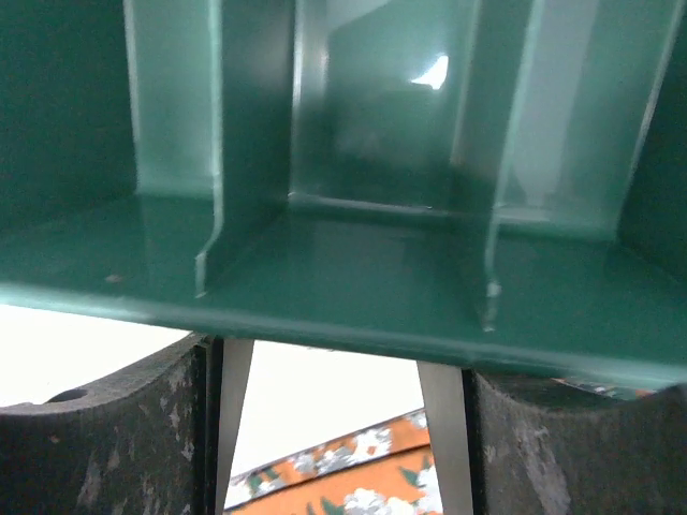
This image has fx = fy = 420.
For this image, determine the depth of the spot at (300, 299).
Maybe 9.7 centimeters.
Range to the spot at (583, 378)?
About 8.3 centimeters.
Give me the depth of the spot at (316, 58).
14.3 centimeters, roughly.
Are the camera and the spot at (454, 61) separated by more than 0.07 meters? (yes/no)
yes
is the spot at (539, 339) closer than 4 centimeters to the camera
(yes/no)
no
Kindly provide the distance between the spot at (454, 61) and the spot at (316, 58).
4.7 centimeters
